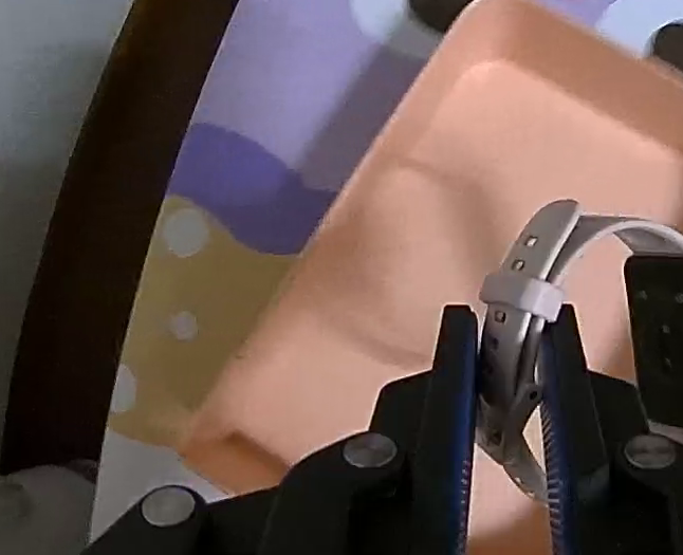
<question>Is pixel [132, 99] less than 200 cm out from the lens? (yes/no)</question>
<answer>yes</answer>
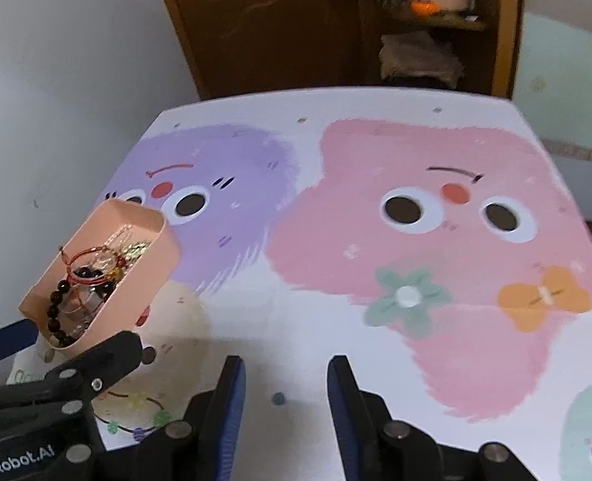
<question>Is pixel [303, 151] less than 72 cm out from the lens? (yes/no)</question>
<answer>yes</answer>
